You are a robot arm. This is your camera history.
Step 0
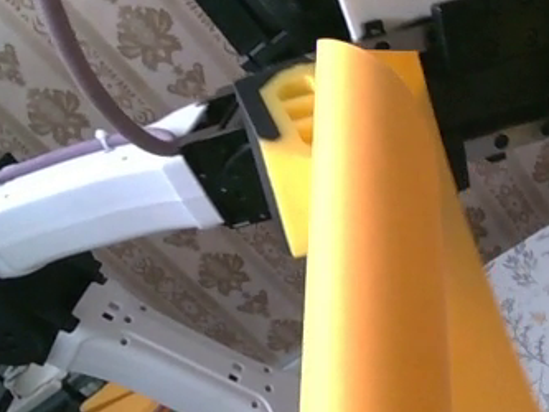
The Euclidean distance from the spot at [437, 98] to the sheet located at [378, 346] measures 0.172 m.
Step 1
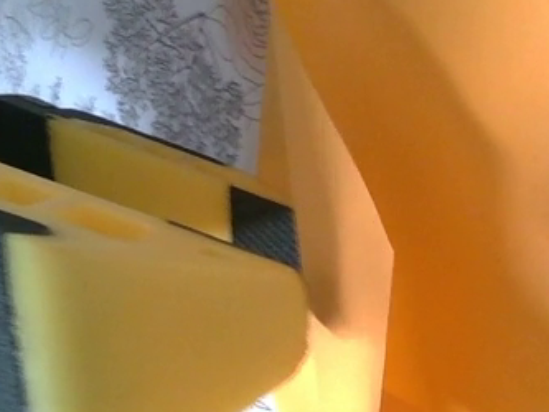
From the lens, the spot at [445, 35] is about 0.103 m away.
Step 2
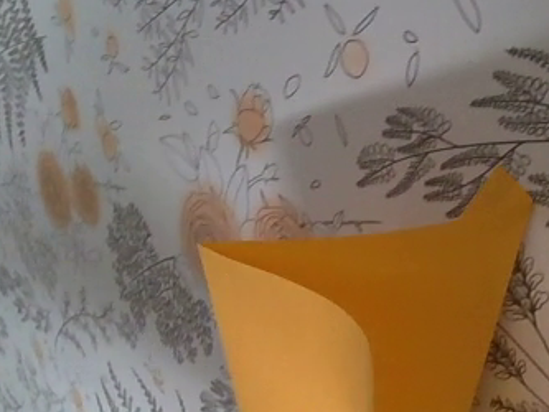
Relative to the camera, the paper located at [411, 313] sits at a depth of 0.111 m.
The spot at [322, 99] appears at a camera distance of 0.171 m.
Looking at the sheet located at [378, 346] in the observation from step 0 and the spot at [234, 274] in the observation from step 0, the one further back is the spot at [234, 274] in the observation from step 0.
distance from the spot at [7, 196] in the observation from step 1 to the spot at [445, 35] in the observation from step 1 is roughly 0.069 m
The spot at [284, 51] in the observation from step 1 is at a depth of 0.137 m.
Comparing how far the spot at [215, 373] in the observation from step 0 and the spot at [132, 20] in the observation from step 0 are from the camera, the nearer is the spot at [215, 373] in the observation from step 0.
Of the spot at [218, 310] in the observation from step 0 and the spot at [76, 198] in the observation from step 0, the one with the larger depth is the spot at [218, 310] in the observation from step 0.
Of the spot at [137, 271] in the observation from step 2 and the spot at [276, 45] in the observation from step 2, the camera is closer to the spot at [276, 45] in the observation from step 2.
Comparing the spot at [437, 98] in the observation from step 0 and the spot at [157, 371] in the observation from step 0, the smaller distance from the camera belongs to the spot at [437, 98] in the observation from step 0.
